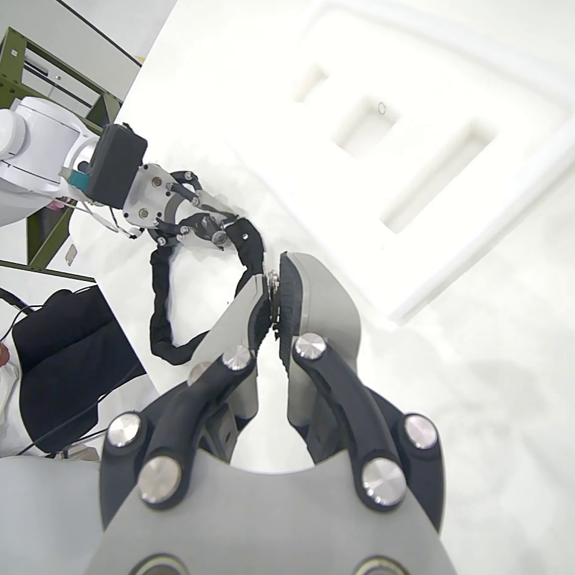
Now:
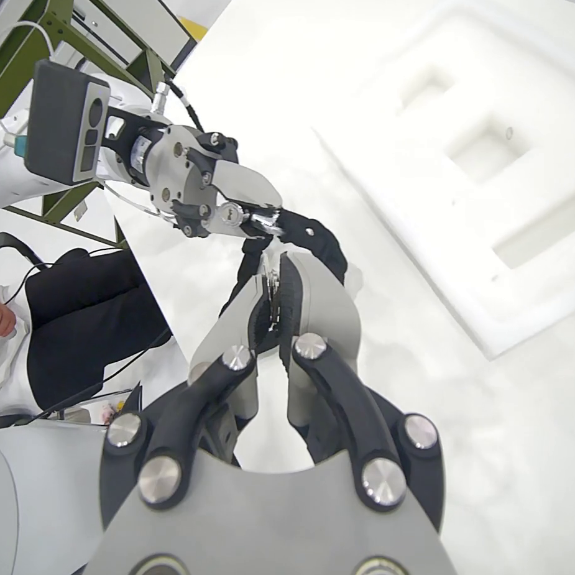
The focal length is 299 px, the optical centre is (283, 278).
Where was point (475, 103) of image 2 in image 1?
[352, 87]
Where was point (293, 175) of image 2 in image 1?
[220, 186]
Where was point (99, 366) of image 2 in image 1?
[90, 400]
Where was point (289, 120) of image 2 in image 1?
[212, 136]
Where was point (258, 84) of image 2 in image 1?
[184, 109]
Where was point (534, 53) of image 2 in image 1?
[401, 28]
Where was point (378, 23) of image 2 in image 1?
[276, 32]
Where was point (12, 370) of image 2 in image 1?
[7, 415]
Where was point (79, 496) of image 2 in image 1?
[56, 521]
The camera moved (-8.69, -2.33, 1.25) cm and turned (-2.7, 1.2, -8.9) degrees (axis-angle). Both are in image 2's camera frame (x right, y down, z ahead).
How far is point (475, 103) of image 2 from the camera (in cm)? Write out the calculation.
In image 1: (352, 87)
Lens distortion: too large to triangulate
Depth by eye: about 25.8 cm
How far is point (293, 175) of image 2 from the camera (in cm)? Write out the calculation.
In image 1: (220, 186)
Lens distortion: small
With the camera's turn undone = (220, 186) rotated by (2.7, -1.2, 8.9) degrees = (229, 161)
Disparity in x = 229 - 293 = -64 px
Pixels from centre = 229 - 283 = -54 px
Depth = (focal length * move right - pixels from centre * move ahead) / disparity = (299 * (-8.69) - (-54) * 1.25) / (-64) = (-2598.31 - (-67.5)) / (-64) = -2530.81 / (-64) = 39.5 cm
